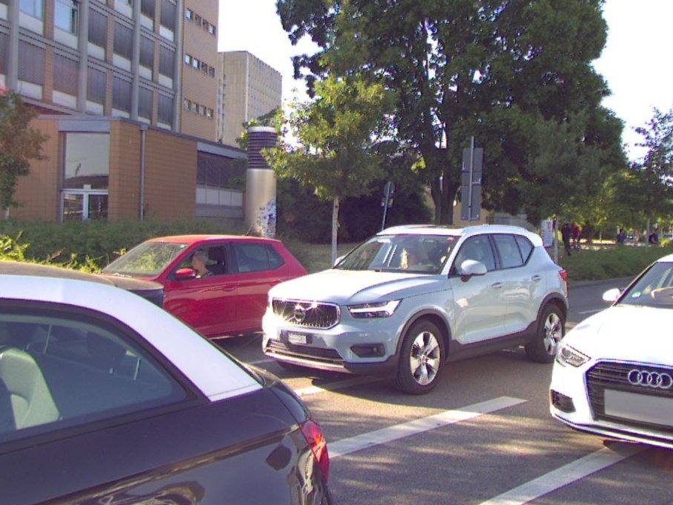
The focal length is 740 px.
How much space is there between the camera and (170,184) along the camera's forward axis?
30.3 metres

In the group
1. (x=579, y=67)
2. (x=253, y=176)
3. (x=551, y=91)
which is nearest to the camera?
(x=253, y=176)

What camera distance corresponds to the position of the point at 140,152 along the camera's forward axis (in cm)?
2789

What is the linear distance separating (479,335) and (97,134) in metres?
24.3

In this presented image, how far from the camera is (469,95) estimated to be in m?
33.9

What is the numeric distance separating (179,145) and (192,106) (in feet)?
113

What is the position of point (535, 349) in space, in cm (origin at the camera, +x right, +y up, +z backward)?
(237, -112, -920)

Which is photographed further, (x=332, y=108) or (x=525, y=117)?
(x=525, y=117)

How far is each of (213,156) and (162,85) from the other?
23451mm

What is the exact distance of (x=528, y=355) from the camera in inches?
375

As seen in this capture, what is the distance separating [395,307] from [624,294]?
6.43ft

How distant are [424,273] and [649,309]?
92.6 inches

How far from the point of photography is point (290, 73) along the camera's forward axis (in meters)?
14.9

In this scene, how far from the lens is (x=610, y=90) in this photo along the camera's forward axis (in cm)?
3561

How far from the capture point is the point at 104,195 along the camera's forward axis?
30653 millimetres

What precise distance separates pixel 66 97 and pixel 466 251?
40.1m

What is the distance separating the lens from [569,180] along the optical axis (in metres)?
23.5

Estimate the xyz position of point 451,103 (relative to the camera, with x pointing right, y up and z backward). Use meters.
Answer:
(5.17, 6.53, -34.05)

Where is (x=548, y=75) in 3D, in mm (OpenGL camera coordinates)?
(9798, 7949, -35269)

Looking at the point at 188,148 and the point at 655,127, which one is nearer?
the point at 188,148

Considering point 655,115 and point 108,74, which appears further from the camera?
point 108,74

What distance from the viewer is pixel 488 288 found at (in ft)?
26.6

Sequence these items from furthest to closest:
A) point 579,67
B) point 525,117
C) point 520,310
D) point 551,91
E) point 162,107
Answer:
point 162,107 → point 551,91 → point 579,67 → point 525,117 → point 520,310
